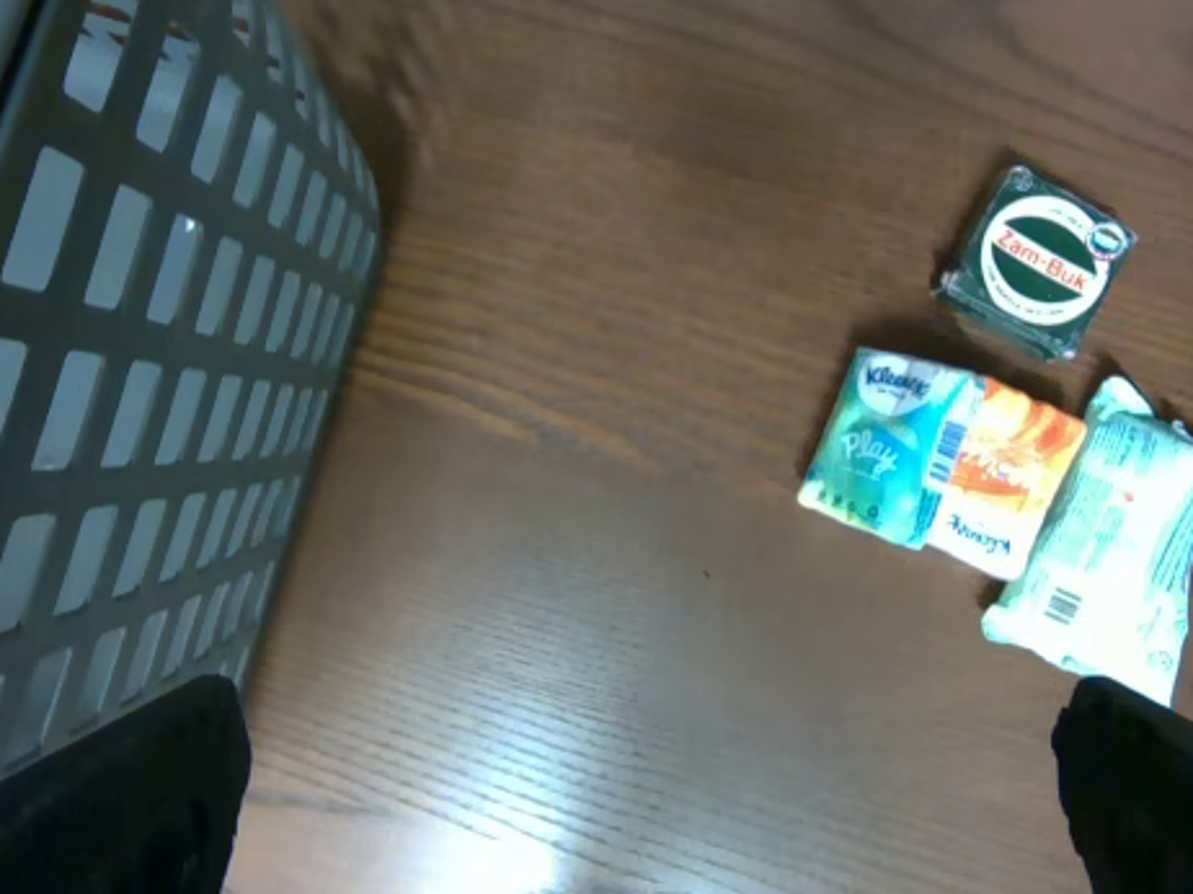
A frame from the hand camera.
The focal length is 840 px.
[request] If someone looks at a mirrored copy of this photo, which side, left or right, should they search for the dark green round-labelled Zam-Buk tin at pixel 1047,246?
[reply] left
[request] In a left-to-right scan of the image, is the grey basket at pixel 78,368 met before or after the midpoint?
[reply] before
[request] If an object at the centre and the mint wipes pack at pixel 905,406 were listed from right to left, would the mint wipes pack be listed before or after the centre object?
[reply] before
